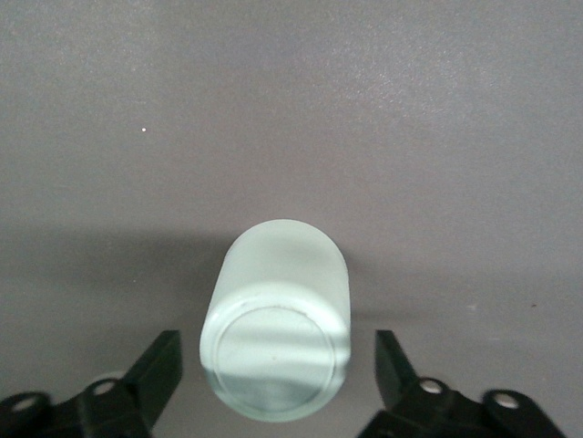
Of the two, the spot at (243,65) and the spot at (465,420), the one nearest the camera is the spot at (465,420).
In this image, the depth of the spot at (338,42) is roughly 18.8 centimeters.
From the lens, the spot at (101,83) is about 19.1 centimeters away.
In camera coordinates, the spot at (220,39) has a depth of 18.8 centimeters.
